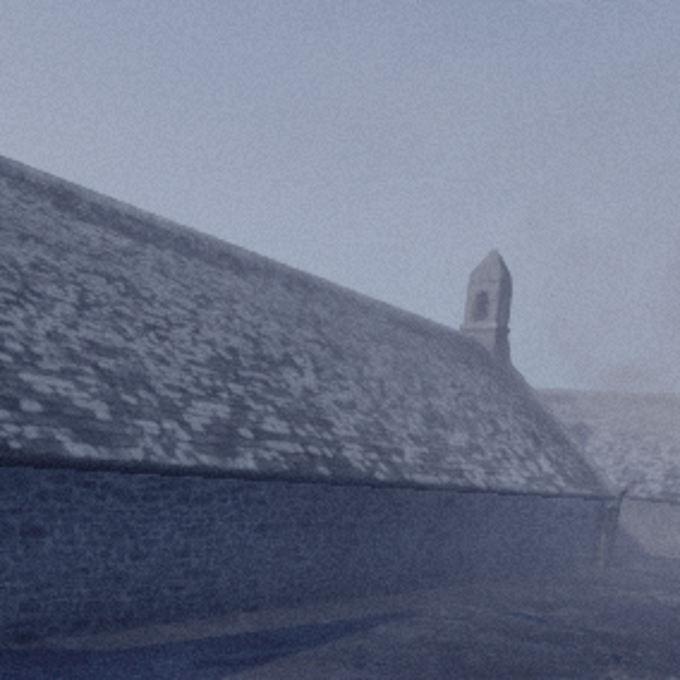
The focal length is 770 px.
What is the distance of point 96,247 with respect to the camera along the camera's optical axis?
1895cm

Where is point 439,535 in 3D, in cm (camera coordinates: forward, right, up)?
(2041, 277, -543)

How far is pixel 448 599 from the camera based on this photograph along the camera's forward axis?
60.9 feet

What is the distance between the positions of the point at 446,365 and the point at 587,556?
31.0 feet

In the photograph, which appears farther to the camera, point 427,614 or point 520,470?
point 520,470

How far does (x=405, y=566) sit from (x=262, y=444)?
5.78 metres

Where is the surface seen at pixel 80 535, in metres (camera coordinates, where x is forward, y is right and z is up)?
(12.67, -4.14, -3.24)

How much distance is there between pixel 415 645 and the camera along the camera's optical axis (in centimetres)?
1355

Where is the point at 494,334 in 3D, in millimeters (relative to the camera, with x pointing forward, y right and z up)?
(33622, 6896, 109)

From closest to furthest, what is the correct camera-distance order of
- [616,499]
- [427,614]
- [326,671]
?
[326,671]
[427,614]
[616,499]

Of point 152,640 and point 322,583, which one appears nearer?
point 152,640

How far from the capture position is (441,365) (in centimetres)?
2793

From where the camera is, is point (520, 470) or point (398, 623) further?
point (520, 470)

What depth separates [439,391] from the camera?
25634 millimetres

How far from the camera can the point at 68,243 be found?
1832cm

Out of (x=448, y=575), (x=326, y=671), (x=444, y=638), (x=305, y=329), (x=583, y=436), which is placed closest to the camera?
(x=326, y=671)

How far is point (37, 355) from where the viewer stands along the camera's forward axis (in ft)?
46.3

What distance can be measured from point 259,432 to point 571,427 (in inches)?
1273

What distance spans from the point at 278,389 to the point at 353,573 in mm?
4728

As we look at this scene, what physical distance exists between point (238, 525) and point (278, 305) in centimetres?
903

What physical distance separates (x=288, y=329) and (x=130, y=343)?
20.5ft

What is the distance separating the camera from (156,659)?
37.6 feet

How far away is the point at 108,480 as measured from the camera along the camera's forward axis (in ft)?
43.0
